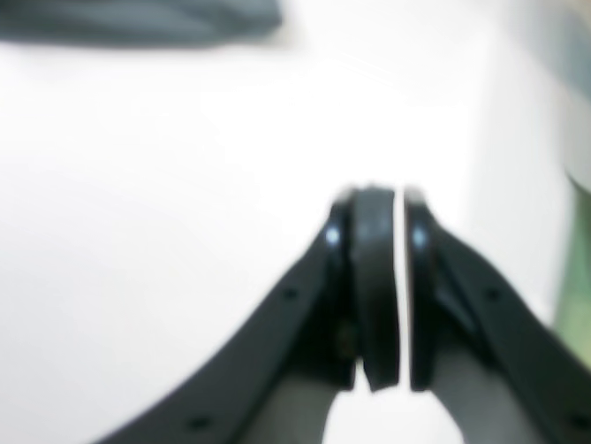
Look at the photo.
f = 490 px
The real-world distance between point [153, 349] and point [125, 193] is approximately 8.9 cm.
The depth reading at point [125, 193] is 30.0 cm.
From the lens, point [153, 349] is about 28.1 cm away.
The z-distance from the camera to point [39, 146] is 29.2 cm.
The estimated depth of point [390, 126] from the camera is 39.1 cm.
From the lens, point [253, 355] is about 7.1 cm away.
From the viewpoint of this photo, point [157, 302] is 28.9 cm away.
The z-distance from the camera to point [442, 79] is 43.3 cm.
